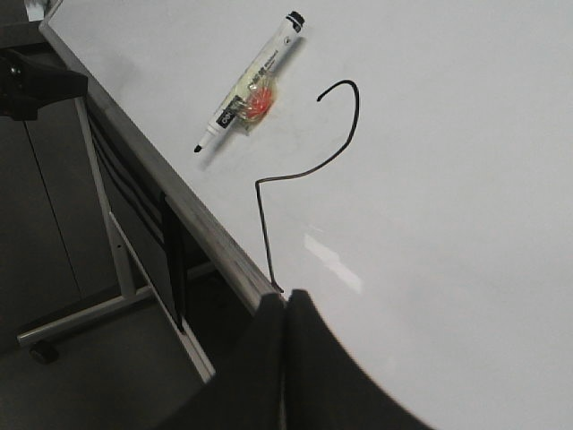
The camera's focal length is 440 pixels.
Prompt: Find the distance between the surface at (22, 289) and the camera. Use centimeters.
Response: 113

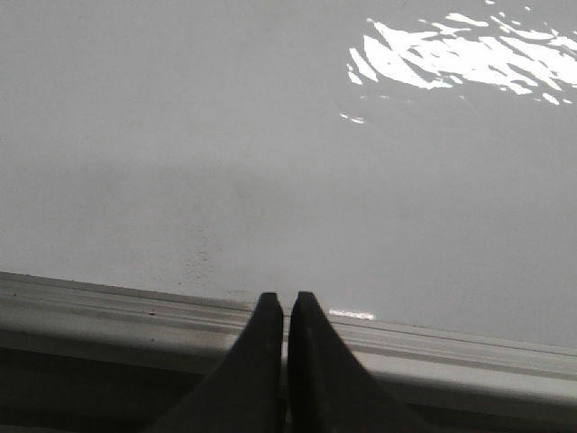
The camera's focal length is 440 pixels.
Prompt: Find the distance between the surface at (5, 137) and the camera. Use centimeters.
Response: 17

